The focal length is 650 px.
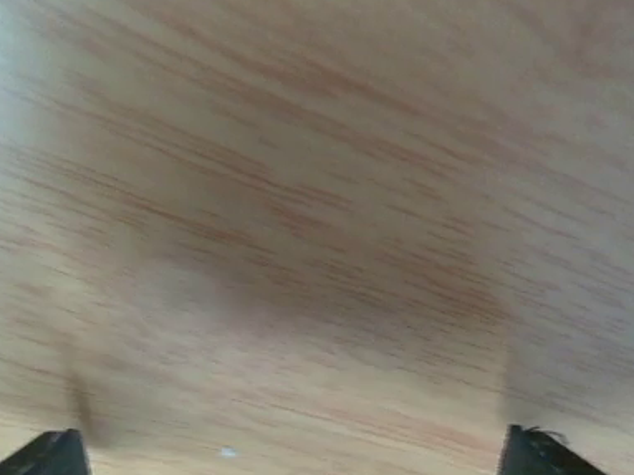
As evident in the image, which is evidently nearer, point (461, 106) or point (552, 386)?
point (461, 106)

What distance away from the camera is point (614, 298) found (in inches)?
3.55

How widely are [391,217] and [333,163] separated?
0.011 meters

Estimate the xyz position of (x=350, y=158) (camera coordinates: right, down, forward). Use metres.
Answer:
(0.004, -0.009, 0.075)

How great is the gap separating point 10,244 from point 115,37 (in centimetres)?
3.0

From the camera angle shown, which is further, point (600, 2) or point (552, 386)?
point (552, 386)

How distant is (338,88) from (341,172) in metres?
0.010

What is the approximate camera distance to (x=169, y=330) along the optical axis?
0.289ft

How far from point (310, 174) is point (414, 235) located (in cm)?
1.6

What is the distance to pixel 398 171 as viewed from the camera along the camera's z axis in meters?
0.077

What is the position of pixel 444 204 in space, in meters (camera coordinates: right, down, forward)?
(0.015, -0.004, 0.080)

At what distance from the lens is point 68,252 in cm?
8.0

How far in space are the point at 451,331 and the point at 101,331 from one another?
48 mm

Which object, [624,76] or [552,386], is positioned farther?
[552,386]

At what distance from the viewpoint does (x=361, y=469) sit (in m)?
0.107

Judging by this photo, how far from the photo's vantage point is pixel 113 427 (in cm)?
9.8

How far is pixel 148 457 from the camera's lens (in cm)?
10.3

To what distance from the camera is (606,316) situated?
0.092 meters

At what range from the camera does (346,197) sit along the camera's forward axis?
7.8cm

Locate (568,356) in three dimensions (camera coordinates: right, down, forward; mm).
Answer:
(36, 17, 96)

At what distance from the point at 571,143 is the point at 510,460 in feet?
0.153
